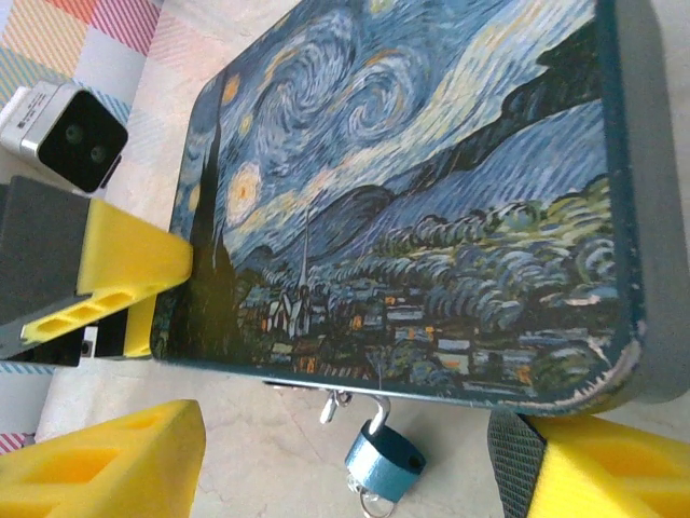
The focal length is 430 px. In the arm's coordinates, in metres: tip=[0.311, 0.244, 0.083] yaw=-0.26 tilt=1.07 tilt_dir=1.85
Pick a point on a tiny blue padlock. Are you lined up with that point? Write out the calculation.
Tiny blue padlock: at (385, 462)
Going straight down, the gripper lands at: (346, 420)
Gap right in the picture ≈ -0.032 m (as if seen from straight overhead; perspective puts the point's pixel right of the landing spot)
Gap up in the picture ≈ -0.012 m
Picture right, in the arm's axes = (cos(yaw), sin(yaw)) = (cos(-0.26), sin(-0.26)) = (0.966, -0.257)
Picture up, in the arm's axes = (-sin(yaw), cos(yaw)) = (0.257, 0.966)
Move = gap right · picture right + gap up · picture up = -0.032 · (0.966, -0.257) + (-0.012) · (0.257, 0.966) = (-0.034, -0.003) m
Goal = tip + move = (0.311, 0.244) + (-0.034, -0.003) = (0.277, 0.241) m
Length of the move = √((-0.034)² + (-0.003)²) = 0.034 m
Lined up (within 0.02 m)? 0.034 ≥ 0.02, so no
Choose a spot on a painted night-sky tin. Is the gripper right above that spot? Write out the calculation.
Painted night-sky tin: at (410, 183)
Going straight down, the gripper lands at: (346, 420)
Gap right in the picture ≈ 0.025 m
Gap up in the picture ≈ 0.048 m
Picture right, in the arm's axes = (cos(yaw), sin(yaw)) = (cos(-0.26), sin(-0.26)) = (0.966, -0.257)
Picture up, in the arm's axes = (-sin(yaw), cos(yaw)) = (0.257, 0.966)
Move = gap right · picture right + gap up · picture up = 0.025 · (0.966, -0.257) + 0.048 · (0.257, 0.966) = (0.036, 0.040) m
Goal = tip + move = (0.311, 0.244) + (0.036, 0.040) = (0.347, 0.284) m
Length of the move = √(0.036² + 0.040²) = 0.054 m
Lined up (within 0.02 m)? 0.054 ≥ 0.02, so no
